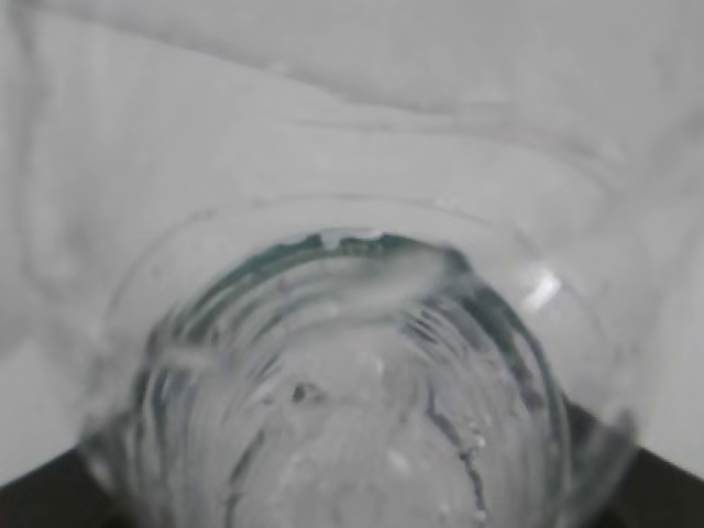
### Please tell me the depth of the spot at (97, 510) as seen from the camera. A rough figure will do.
About 0.06 meters.

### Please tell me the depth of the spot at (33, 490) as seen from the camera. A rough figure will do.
About 0.07 meters.

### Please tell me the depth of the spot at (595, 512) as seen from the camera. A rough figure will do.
About 0.07 meters.

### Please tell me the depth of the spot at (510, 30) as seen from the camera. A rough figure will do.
About 0.34 meters.

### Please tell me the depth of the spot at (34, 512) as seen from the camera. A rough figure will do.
About 0.06 meters.

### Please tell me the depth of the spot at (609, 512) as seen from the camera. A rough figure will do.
About 0.06 meters.

